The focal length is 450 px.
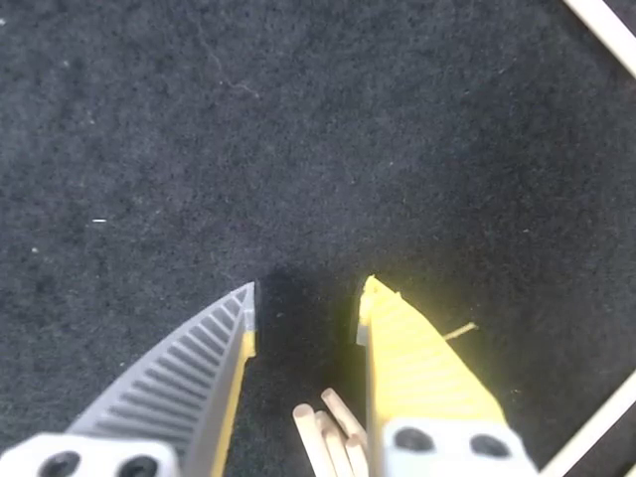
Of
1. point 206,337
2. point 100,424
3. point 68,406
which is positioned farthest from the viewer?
point 68,406

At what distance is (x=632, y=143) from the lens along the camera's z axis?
12.8 centimetres

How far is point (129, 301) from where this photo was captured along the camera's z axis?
0.125 meters

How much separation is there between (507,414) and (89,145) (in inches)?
5.85

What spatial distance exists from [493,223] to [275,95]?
7.1cm

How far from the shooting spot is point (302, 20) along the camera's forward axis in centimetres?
11.1

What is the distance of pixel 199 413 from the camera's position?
84mm

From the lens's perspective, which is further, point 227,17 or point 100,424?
point 227,17

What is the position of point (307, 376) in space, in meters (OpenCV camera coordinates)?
(0.000, 0.043, 0.136)

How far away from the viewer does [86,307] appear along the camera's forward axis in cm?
12.4

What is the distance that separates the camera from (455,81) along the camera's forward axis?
0.119m

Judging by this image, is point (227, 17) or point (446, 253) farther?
point (446, 253)

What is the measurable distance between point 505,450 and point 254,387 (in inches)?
3.06

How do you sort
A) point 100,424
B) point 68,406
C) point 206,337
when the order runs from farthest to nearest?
point 68,406, point 206,337, point 100,424

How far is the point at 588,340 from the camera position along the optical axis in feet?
0.472

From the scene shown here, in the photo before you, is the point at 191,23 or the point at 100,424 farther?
the point at 191,23

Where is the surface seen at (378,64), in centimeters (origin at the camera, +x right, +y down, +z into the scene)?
(1.8, -4.3, 11.6)

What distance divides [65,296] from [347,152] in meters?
0.086

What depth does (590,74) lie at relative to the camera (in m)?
0.122

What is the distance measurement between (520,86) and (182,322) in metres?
0.113

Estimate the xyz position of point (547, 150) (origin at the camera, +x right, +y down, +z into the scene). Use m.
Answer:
(0.067, -0.023, 0.127)

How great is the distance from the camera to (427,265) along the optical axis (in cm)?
13.2

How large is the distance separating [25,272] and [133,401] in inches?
2.29
